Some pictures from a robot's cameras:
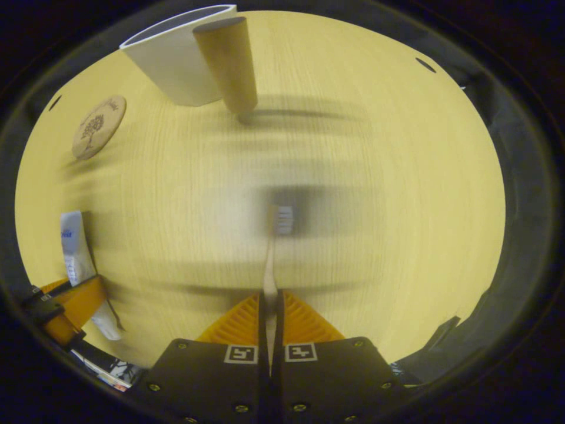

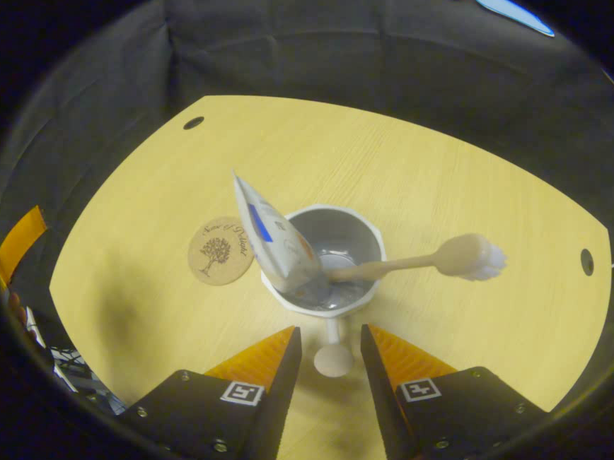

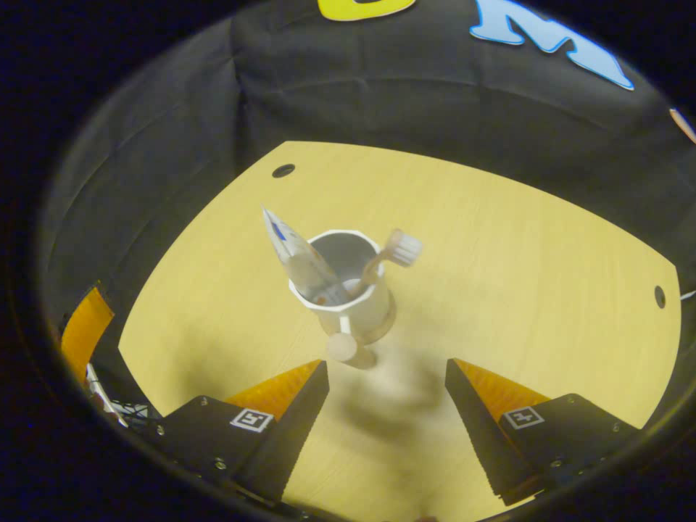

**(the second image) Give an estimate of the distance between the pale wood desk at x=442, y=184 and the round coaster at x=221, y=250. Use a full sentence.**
The estimated distance from the round coaster at x=221, y=250 to the pale wood desk at x=442, y=184 is 307 millimeters.

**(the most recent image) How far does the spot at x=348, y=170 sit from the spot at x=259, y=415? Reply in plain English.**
Straight-line distance, the spot at x=259, y=415 to the spot at x=348, y=170: 458 millimeters.

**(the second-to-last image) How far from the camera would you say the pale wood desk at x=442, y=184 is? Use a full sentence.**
From the lens, the pale wood desk at x=442, y=184 is about 281 millimeters away.

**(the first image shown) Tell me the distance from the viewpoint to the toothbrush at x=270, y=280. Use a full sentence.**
The distance between the camera and the toothbrush at x=270, y=280 comes out to 130 millimeters.

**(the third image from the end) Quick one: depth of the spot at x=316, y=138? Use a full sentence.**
The estimated depth of the spot at x=316, y=138 from the camera is 133 millimeters.

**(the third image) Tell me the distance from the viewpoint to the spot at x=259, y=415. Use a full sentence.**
Measured from the camera, the spot at x=259, y=415 is 70 millimeters away.

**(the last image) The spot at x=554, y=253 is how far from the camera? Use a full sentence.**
The camera is separated from the spot at x=554, y=253 by 248 millimeters.

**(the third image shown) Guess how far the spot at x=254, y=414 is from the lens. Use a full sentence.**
The estimated depth of the spot at x=254, y=414 from the camera is 70 millimeters.

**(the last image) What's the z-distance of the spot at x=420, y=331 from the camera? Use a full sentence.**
The z-distance from the camera to the spot at x=420, y=331 is 224 millimeters.

